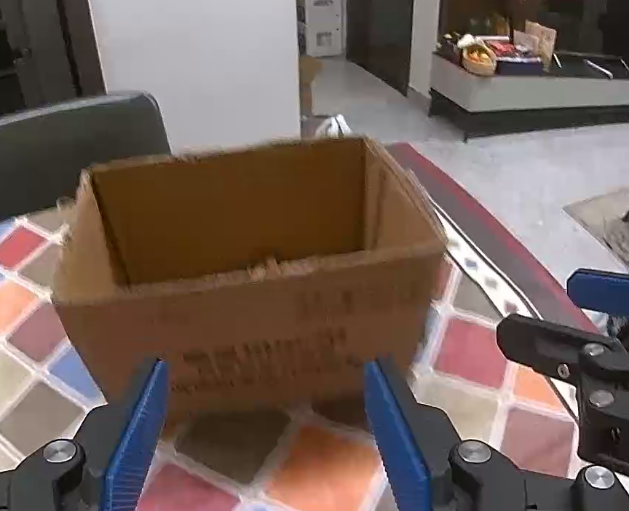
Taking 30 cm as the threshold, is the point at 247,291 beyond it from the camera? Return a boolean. false
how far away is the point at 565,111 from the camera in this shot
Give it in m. 2.366 m
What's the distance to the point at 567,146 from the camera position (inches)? 90.4 in
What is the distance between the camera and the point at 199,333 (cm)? 25.0 cm
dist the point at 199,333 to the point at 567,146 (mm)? 2673 mm
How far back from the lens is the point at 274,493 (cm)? 28.0 cm
